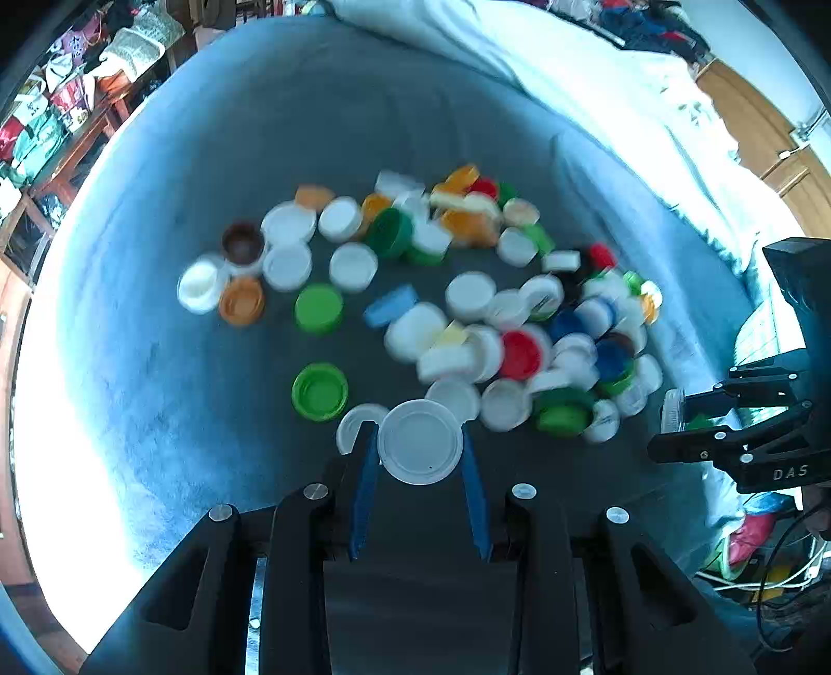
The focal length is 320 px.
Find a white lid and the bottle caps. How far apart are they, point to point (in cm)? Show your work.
White lid: pixel (419, 441), depth: about 11.0 cm
Bottle caps: pixel (468, 291), depth: about 18.4 cm
Offset in the image plane: about 7.3 cm
Depth offset = 18.4 - 11.0 = 7.4 cm
Straight-line distance = sqrt(offset in the image plane^2 + depth offset^2) = sqrt(7.3^2 + 7.4^2) = 10.4 cm
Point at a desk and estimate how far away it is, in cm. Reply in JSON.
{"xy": [156, 363], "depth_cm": 14.3}
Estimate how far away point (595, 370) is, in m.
0.177
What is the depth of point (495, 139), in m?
0.261
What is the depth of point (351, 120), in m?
0.232
